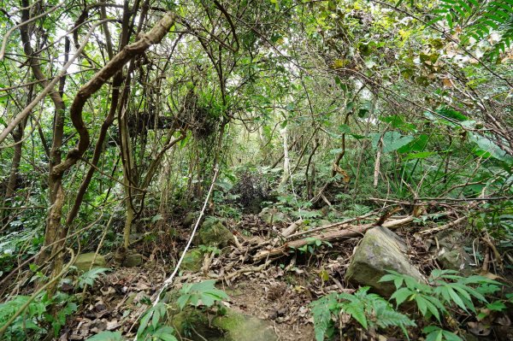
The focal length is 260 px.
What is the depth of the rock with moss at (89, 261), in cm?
285.2
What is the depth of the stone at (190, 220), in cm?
372.3
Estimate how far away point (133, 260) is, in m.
3.05
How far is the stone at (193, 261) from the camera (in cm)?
292.8
